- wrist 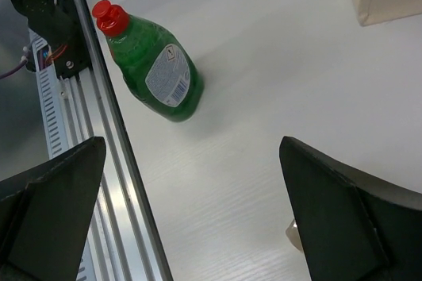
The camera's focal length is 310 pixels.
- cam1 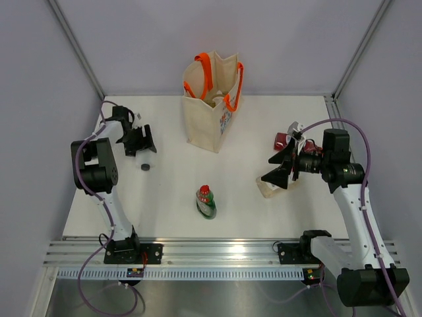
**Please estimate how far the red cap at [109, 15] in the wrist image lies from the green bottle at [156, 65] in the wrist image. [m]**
0.081

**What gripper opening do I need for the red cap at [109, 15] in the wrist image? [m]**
0.035

